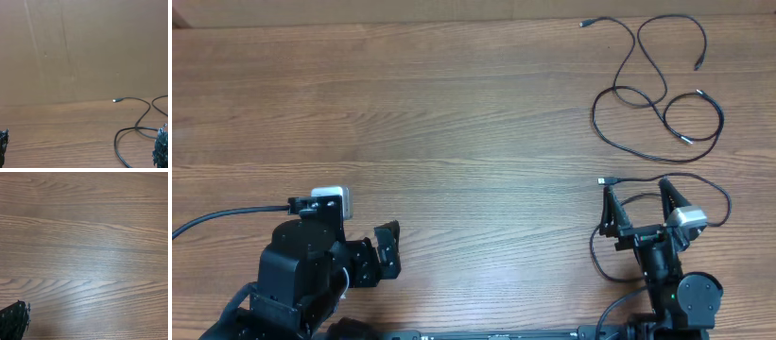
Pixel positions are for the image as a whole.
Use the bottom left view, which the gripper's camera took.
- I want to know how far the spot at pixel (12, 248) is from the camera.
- 0.387 m or so.
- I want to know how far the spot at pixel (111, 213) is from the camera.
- 0.445 m or so.
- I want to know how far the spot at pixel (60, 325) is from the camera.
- 0.348 m or so.
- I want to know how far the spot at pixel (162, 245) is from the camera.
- 0.433 m or so.
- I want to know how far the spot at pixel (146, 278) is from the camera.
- 0.399 m or so.
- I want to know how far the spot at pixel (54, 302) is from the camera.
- 0.361 m or so.
